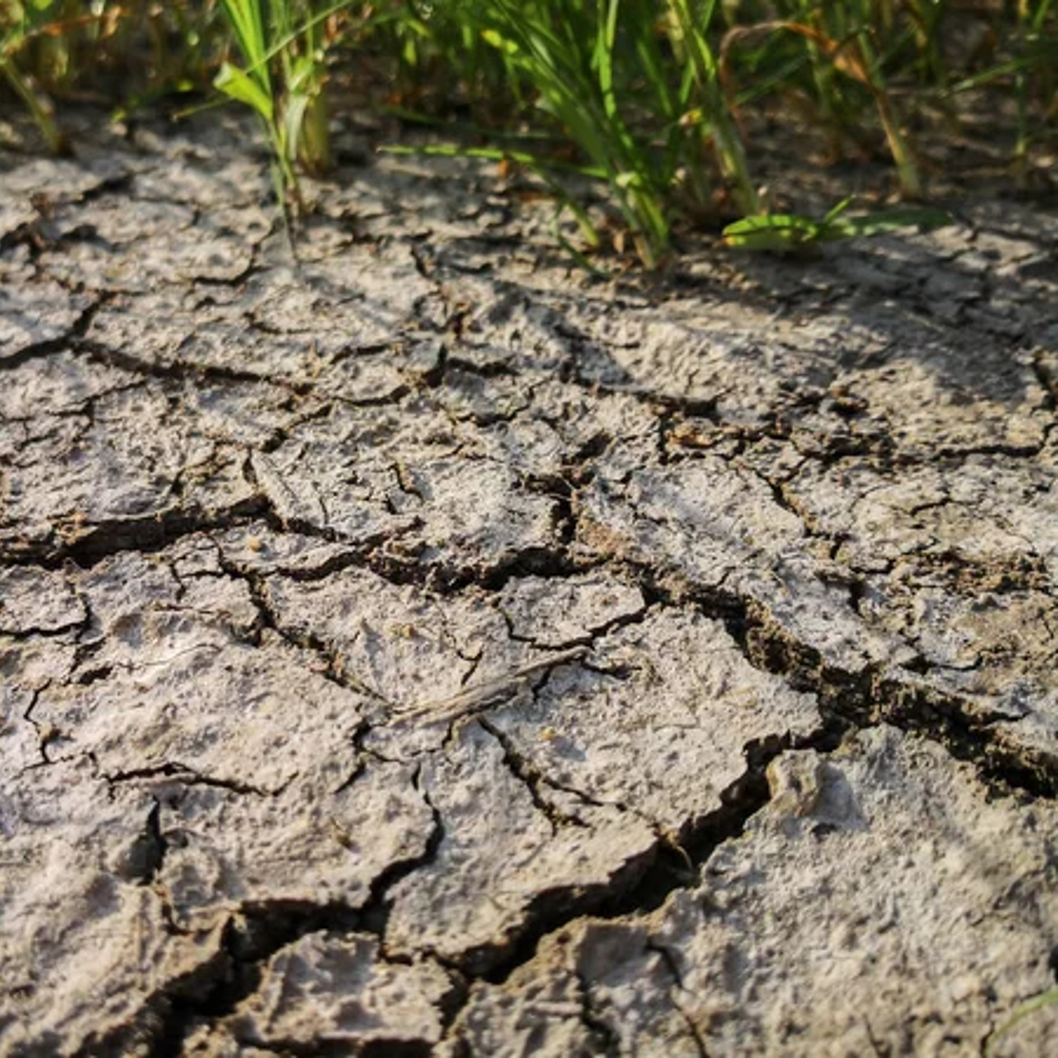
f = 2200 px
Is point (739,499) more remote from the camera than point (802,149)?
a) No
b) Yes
a)
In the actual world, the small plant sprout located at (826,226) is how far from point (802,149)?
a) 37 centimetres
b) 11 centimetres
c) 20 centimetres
b)
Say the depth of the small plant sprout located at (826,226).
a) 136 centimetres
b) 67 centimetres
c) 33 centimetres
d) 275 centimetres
b)
